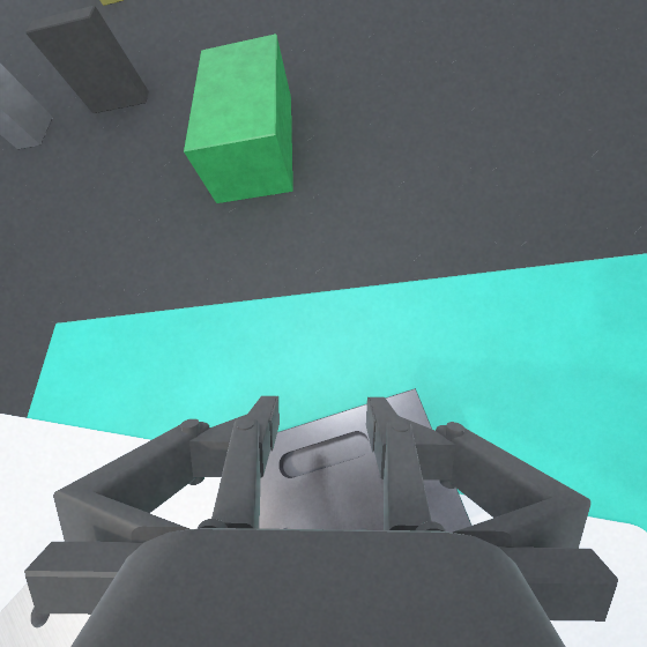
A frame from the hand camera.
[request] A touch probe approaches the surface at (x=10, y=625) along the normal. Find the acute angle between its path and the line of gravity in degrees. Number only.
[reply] 0
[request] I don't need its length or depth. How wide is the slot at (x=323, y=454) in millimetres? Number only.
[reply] 13
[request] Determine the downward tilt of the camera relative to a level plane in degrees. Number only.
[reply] 66
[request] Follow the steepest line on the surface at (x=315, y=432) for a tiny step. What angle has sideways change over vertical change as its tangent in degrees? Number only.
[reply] 90
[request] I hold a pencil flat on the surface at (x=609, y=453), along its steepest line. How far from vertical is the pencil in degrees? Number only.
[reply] 90
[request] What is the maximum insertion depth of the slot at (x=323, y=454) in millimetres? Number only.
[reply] 8
